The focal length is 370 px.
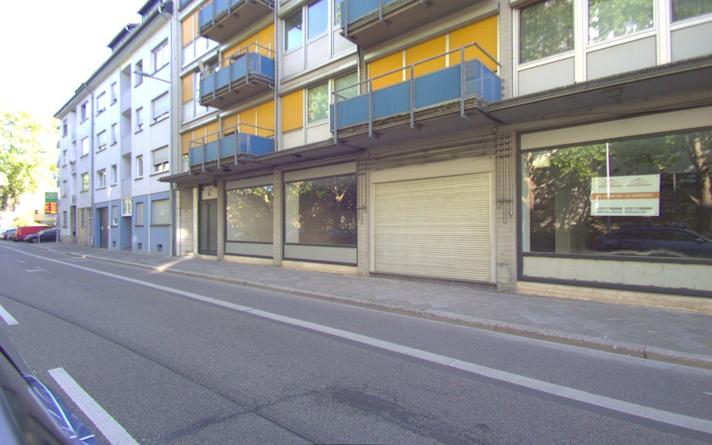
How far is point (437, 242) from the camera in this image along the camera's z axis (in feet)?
29.8

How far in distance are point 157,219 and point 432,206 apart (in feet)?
56.3

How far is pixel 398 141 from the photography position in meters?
9.61

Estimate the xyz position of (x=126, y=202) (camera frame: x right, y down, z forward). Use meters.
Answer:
(-14.40, -1.16, 23.77)

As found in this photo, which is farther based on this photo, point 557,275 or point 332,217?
point 332,217

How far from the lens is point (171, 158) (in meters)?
18.5

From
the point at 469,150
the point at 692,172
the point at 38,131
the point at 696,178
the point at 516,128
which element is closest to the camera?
the point at 516,128

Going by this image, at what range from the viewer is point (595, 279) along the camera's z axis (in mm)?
6912

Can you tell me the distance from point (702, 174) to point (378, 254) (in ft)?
34.1

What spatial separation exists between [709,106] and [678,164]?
4.30m

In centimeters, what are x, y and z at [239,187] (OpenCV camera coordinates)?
(-453, -135, 1506)

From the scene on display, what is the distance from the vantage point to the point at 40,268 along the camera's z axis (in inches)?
614

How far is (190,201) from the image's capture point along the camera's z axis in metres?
18.8

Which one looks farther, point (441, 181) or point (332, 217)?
point (332, 217)

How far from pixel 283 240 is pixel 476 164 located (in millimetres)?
7288

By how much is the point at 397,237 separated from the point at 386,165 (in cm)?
190

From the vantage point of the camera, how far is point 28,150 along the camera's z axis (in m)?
71.6

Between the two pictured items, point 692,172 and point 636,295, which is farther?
point 692,172

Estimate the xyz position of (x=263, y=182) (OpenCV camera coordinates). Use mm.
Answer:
(-3262, -1423, 13924)

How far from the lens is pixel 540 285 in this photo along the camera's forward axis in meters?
7.53

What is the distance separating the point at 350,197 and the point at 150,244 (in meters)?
11.7

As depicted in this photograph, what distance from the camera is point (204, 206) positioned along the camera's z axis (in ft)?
55.5

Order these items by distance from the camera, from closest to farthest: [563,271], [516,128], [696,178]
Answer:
[563,271], [516,128], [696,178]
